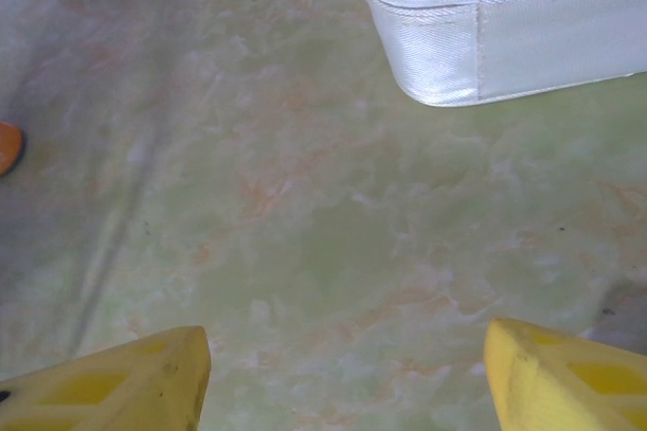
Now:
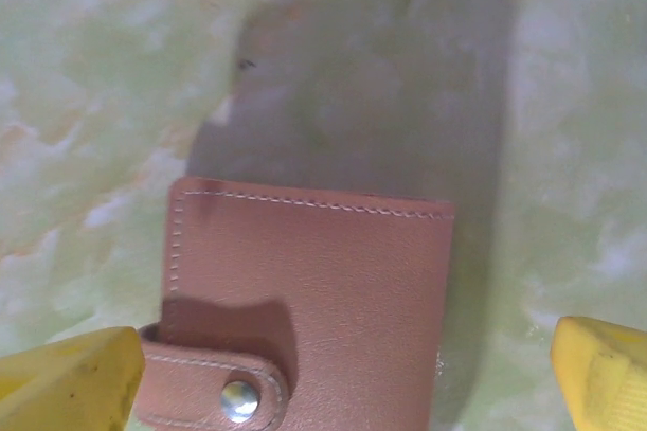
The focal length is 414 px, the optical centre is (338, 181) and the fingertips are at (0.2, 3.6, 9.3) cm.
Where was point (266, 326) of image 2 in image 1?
out of view
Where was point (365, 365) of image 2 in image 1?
out of view
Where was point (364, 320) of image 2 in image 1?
out of view
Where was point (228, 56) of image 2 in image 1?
[596, 303]
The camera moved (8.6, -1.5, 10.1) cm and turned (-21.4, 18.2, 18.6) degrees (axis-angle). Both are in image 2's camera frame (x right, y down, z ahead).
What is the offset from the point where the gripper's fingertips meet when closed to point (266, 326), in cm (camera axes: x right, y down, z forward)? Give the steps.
Same point in image 1: out of view, so can't triangulate
Depth ≈ 10.2 cm
Right of the camera = (x - centre x) × depth / focal length = (266 - 338) × 10.2 / 414 = -1.8 cm
Down from the camera = (y - centre y) × depth / focal length = (326 - 181) × 10.2 / 414 = 3.6 cm
Offset = (right, down, depth) - fingertips = (-1.8, 3.6, 10.2) - (0.2, 3.6, 9.3) = (-2.0, 0.0, 0.9) cm
Is that point where the fingertips would close? maybe
